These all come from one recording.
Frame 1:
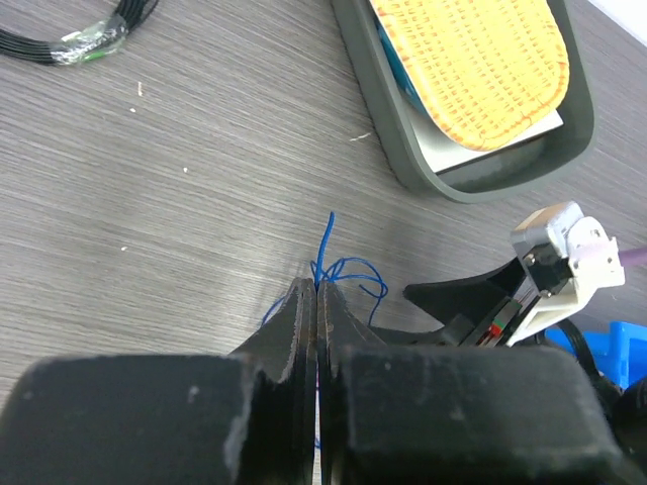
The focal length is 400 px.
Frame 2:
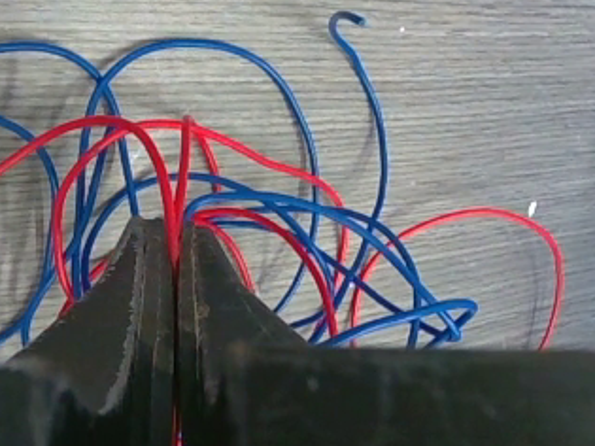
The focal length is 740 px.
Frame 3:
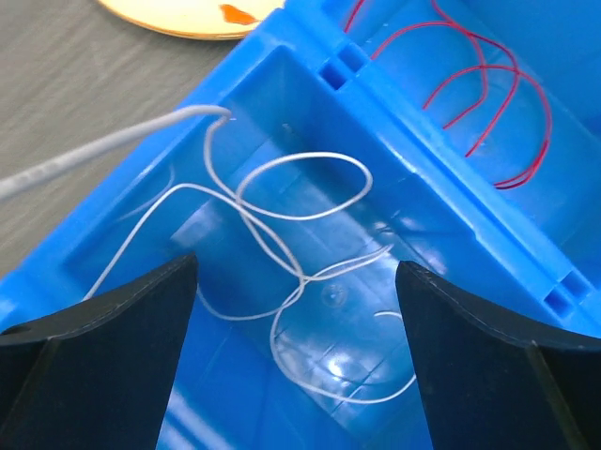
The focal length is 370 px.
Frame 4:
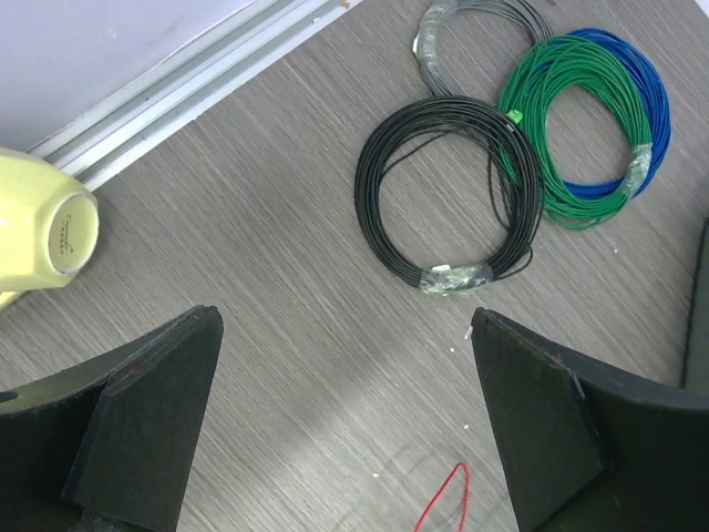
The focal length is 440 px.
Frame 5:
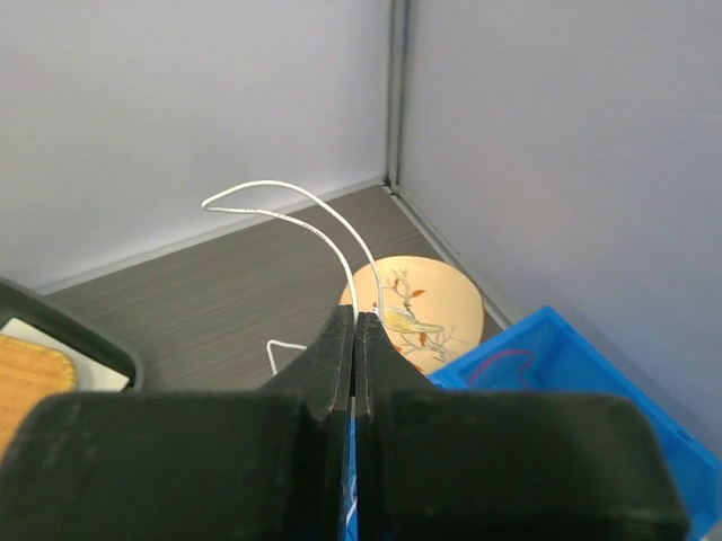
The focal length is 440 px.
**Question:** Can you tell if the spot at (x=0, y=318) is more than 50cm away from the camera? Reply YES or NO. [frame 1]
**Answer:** NO

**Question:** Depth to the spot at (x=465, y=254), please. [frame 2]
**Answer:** 26.3cm

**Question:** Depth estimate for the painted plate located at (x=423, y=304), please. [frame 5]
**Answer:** 62.2cm

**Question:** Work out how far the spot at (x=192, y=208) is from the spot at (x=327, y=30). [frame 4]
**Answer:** 16.9cm

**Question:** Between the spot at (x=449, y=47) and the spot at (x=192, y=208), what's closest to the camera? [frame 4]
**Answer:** the spot at (x=192, y=208)

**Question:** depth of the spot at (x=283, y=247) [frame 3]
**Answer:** 25.7cm

